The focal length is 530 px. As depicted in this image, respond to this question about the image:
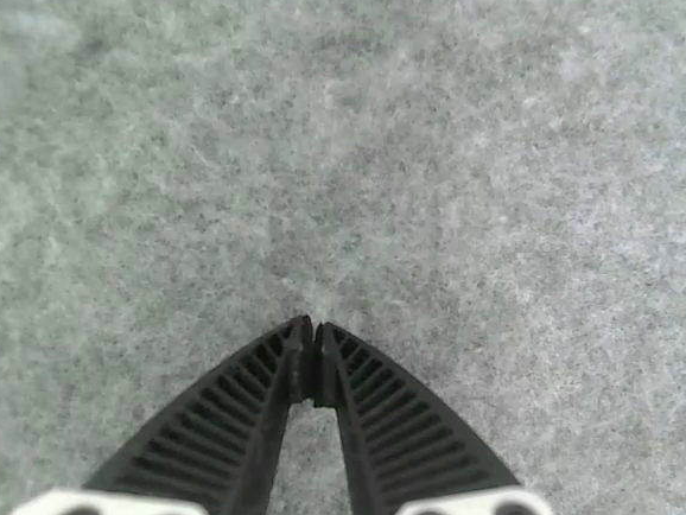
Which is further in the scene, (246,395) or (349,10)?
(349,10)

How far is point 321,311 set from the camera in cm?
13.4

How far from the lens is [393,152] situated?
0.450ft

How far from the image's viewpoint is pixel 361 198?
0.136m

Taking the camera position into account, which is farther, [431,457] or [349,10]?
[349,10]

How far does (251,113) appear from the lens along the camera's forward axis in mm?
133

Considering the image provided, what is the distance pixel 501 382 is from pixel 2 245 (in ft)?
0.413

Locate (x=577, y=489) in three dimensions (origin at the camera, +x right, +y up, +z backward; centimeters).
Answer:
(6.2, -6.1, -14.0)

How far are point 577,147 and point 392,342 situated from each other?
0.073 meters

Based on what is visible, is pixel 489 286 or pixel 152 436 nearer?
pixel 152 436

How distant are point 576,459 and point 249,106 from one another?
4.90 inches

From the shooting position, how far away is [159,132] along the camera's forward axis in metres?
0.131

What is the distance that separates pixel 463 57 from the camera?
0.141 meters

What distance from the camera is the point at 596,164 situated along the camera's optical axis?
0.474 ft

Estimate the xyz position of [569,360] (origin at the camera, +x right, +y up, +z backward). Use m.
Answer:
(0.060, -0.027, -0.142)

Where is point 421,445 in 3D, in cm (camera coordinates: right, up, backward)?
(1.3, -3.1, -8.9)

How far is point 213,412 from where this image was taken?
0.311ft

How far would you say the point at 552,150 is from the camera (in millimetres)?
143

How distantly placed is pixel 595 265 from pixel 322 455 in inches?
3.44

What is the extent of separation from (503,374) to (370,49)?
3.60 inches

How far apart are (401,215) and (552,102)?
52 millimetres
